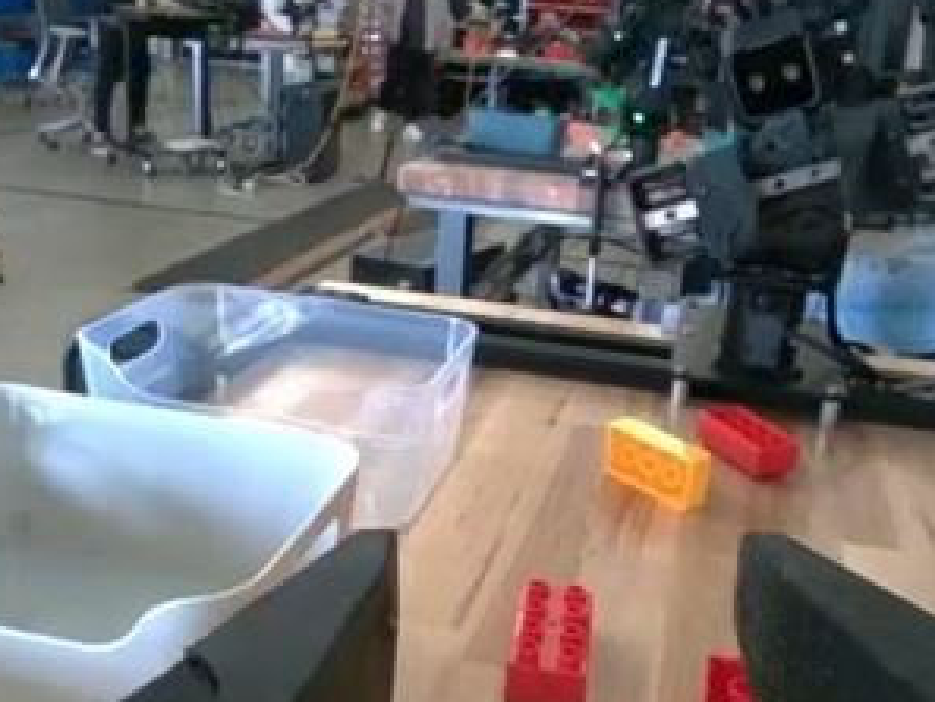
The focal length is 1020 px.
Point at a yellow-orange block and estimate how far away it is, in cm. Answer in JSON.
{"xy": [656, 461], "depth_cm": 59.0}
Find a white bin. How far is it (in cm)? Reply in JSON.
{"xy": [4, 543], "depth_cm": 46.8}
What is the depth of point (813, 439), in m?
0.70
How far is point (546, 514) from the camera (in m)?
0.56
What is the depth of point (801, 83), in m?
0.57
